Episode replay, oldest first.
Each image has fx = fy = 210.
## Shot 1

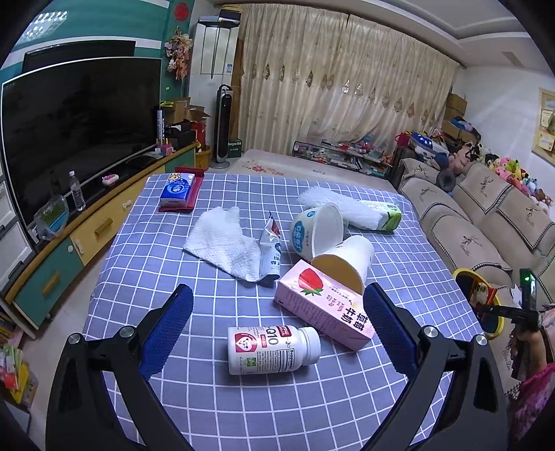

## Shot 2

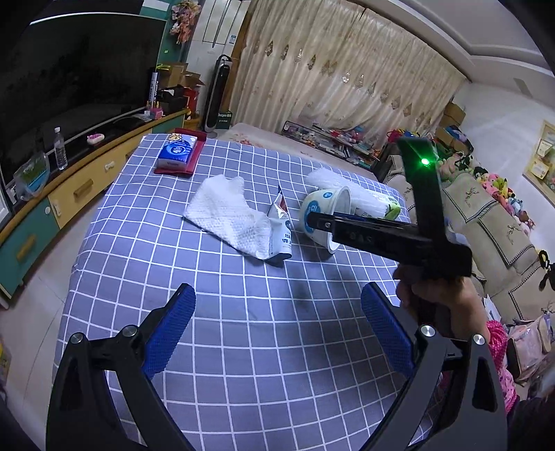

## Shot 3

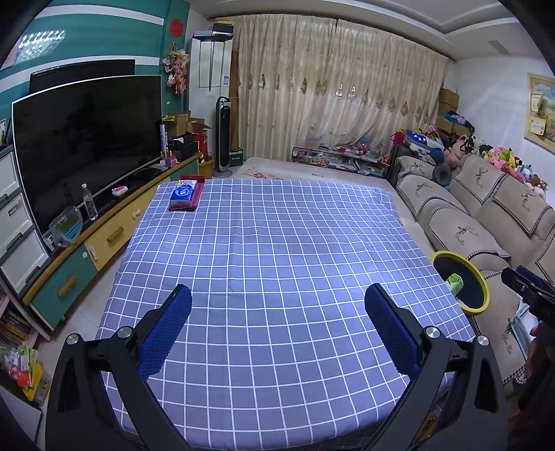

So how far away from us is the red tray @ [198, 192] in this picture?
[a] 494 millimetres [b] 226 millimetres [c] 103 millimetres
[a]

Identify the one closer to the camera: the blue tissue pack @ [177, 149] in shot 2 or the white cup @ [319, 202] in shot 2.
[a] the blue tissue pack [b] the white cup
[b]

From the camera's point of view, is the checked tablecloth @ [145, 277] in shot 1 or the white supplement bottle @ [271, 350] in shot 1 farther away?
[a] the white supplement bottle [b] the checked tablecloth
[b]

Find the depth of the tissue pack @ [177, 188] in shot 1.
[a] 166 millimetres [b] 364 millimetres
[b]

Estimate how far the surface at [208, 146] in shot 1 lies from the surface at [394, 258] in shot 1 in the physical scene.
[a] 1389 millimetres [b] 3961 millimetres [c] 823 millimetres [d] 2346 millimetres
[d]

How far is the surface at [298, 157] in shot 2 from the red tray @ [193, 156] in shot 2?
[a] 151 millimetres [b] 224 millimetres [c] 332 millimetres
[b]

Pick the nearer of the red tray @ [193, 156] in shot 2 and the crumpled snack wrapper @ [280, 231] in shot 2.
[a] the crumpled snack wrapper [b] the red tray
[a]

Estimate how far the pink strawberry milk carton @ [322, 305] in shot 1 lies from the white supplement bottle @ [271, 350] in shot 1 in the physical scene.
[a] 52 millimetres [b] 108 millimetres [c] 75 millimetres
[c]

